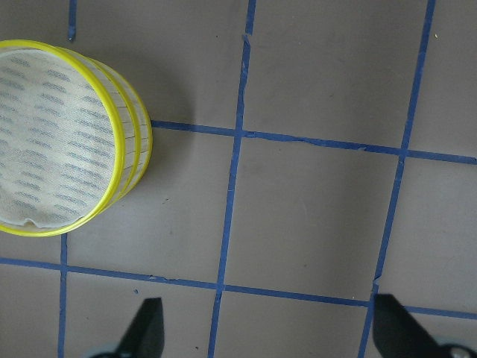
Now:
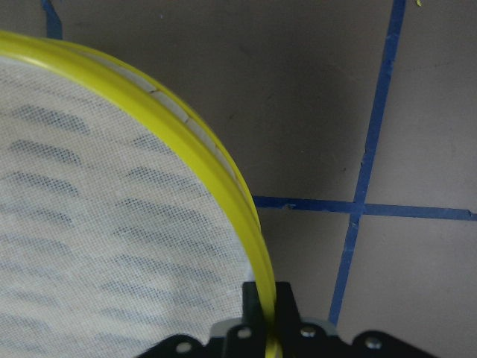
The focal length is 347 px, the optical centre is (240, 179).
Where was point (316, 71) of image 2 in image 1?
[379, 71]
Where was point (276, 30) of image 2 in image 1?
[358, 50]
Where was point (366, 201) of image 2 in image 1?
[409, 148]
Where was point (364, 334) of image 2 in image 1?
on the gripper
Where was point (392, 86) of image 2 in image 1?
[422, 80]
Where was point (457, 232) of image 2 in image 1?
[467, 171]
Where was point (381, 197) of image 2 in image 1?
[417, 146]
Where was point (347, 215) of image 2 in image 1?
[397, 156]
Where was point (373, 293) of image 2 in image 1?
[414, 210]
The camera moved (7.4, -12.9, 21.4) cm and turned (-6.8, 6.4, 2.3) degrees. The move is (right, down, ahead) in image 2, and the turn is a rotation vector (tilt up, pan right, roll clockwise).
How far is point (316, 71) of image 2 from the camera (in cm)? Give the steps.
Match in image 1: (379, 71)
Lens distortion: small
Without the rotation = (379, 71) rotated by (6.8, -6.4, -2.3) degrees = (336, 24)
Shift in y = 24 - 71 = -47 px
Pixels from centre = 24 - 179 = -155 px
Depth = (focal length · move down - pixels from centre · move ahead) / shift = (347 · (-12.9) - (-155) · 21.4) / (-47) = (-4476.3 - (-3317)) / (-47) = -1159.3 / (-47) = 24.7 cm
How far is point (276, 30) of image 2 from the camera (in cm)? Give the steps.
Match in image 1: (358, 50)
Lens distortion: small
Without the rotation = (358, 50) rotated by (6.8, -6.4, -2.3) degrees = (315, 2)
Shift in x = 315 - 276 = 39 px
Pixels from centre = 315 - 240 = 75 px
Depth = (focal length · move right - pixels from centre · move ahead) / shift = (347 · 7.4 - 75 · 21.4) / 39 = (2567.8 - 1605) / 39 = 962.8 / 39 = 24.7 cm
